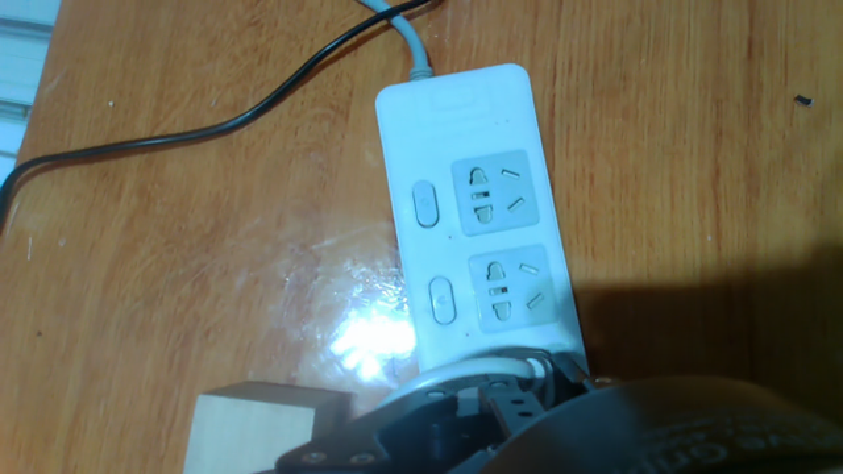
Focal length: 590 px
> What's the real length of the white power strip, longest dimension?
12.1 cm
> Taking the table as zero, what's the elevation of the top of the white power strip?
3.5 cm
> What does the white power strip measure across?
6.8 cm
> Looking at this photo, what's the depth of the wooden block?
23.4 cm
